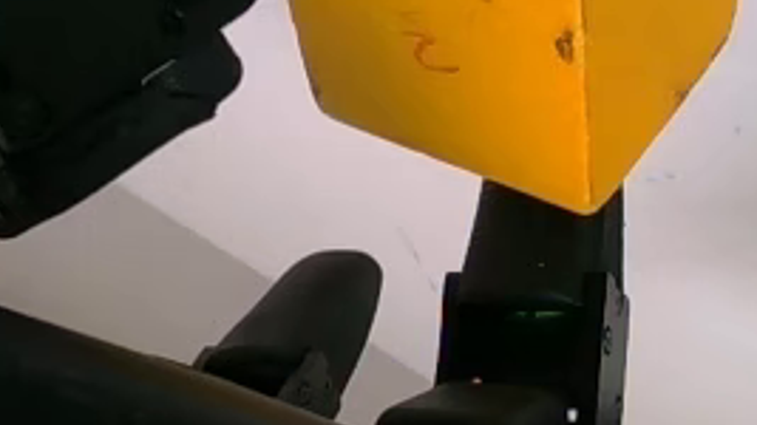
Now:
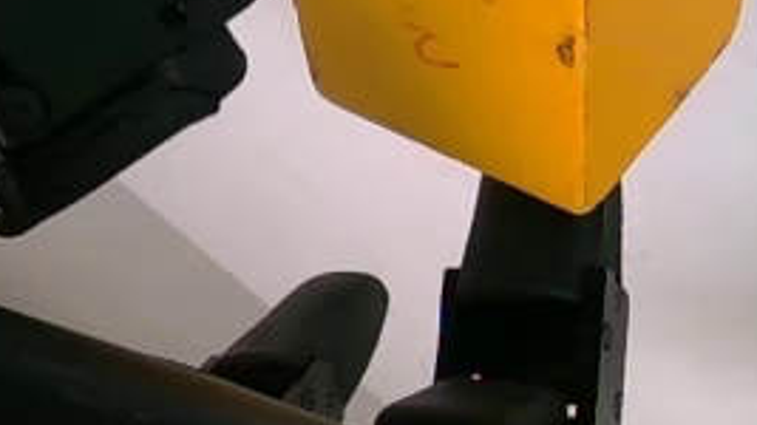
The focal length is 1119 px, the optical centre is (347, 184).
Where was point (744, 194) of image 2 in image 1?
out of view
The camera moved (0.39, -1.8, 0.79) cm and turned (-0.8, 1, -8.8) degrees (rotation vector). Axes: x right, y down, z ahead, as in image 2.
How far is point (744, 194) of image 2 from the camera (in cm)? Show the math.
Match in image 1: out of view, so can't triangulate
Estimated depth ≈ 34.3 cm
